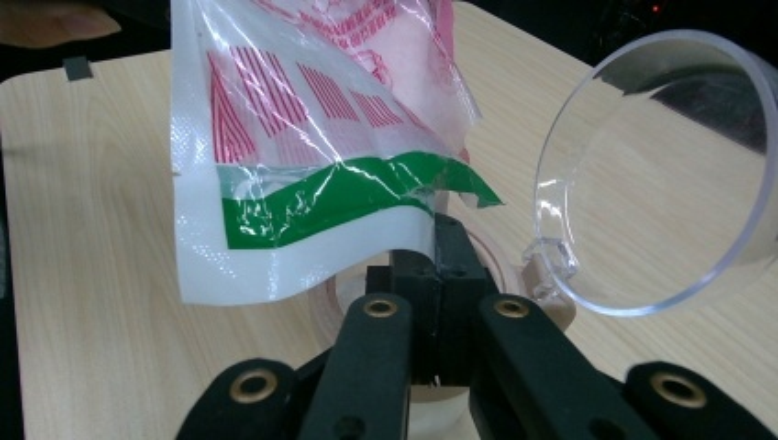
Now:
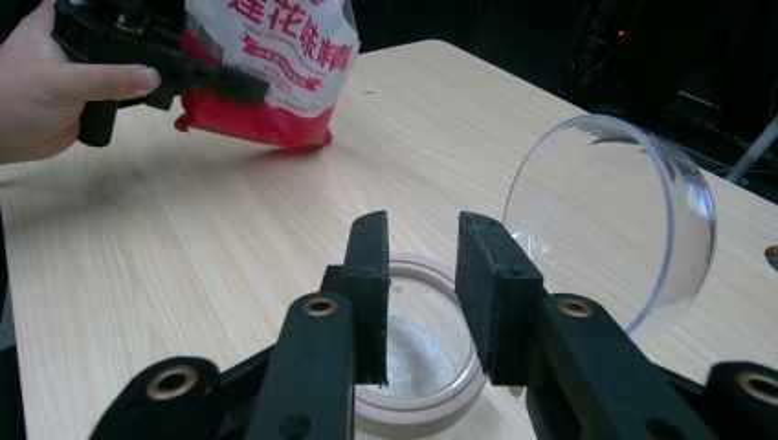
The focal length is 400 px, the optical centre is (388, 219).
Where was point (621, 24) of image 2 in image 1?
[654, 1]
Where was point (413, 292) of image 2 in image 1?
hidden
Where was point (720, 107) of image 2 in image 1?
hidden
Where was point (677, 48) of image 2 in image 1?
[716, 25]
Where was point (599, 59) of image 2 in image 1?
[628, 36]
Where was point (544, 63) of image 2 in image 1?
[570, 37]
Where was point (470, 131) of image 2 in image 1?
[492, 94]
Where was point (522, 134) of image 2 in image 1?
[547, 100]
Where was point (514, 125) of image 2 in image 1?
[540, 91]
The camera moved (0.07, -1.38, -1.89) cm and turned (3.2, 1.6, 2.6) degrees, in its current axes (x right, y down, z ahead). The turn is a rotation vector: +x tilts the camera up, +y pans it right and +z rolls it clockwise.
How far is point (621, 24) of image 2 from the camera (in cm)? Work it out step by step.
In image 1: (654, 1)
Lens distortion: small
With the camera's turn undone = (654, 1) rotated by (-3.2, -1.6, -2.6) degrees = (622, 22)
Shift in y = 22 − 24 = -2 px, too small to triangulate
Estimated depth ≈ 167.6 cm
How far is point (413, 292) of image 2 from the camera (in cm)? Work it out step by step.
In image 1: hidden, so can't triangulate
Estimated depth ≈ 18.8 cm
